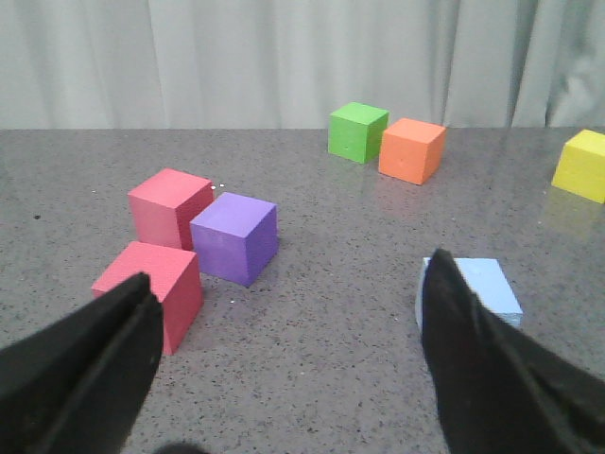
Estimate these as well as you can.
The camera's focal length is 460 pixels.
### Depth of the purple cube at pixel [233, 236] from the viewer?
416 millimeters

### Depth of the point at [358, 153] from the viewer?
647 millimeters

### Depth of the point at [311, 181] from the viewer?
612 millimeters

